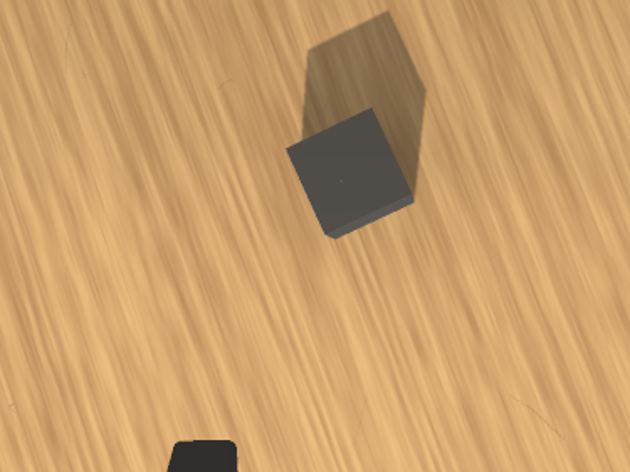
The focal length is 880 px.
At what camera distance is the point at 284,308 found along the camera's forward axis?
31.7cm

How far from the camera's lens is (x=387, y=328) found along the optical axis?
1.022 ft

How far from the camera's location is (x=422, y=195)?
0.312 metres

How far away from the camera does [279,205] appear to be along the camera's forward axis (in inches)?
12.56

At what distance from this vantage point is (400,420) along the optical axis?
0.309 meters

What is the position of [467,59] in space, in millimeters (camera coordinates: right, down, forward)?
(54, -63, 313)

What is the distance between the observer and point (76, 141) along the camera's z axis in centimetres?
33.1

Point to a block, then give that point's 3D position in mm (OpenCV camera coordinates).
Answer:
[350, 175], at (11, -20, 285)

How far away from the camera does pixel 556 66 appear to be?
1.012 ft

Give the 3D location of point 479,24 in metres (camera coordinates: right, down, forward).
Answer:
(0.058, -0.075, 0.313)

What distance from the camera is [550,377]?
303 mm
